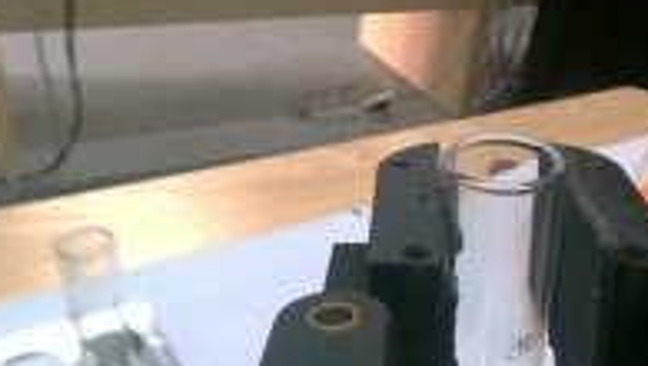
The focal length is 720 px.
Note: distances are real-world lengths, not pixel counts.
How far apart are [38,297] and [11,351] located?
0.130 meters

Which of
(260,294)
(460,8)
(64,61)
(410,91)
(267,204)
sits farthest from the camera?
(410,91)

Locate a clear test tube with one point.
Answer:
(493, 347)

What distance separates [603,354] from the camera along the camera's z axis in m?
0.077

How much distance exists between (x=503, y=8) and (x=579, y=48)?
0.434 m

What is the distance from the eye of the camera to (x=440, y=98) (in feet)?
6.822

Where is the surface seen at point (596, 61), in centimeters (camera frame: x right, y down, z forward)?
(57.8, -25.8, 147.0)

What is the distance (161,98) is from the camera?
1985 mm

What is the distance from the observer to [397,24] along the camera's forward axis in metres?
2.218

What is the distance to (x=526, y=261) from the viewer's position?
3.62 inches

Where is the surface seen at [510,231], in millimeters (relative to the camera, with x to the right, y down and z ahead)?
(24, 6, 91)

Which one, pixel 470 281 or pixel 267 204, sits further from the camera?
pixel 267 204

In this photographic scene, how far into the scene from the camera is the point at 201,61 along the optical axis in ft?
7.279

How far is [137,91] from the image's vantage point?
6.587 ft

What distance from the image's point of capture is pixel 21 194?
5.175 feet

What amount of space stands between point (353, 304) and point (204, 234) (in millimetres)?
358

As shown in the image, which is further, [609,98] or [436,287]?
[609,98]

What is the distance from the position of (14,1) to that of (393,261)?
58.70 inches
